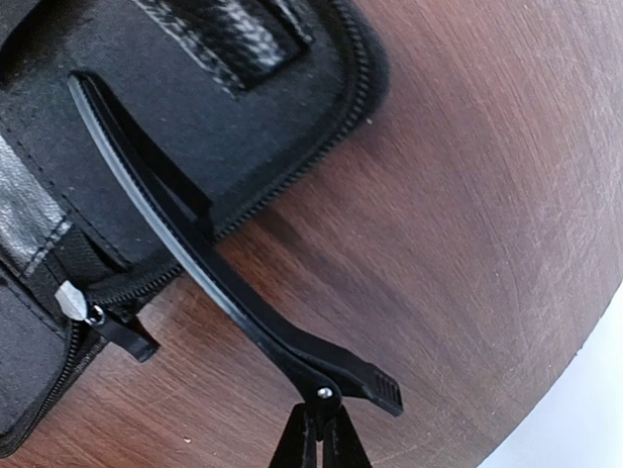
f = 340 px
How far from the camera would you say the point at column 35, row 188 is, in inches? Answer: 2.9
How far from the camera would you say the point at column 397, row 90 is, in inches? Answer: 4.2
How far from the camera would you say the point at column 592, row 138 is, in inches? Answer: 5.9
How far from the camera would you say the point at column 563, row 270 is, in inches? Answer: 6.5
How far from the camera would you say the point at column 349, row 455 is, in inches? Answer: 2.5
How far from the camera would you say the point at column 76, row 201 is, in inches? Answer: 3.1
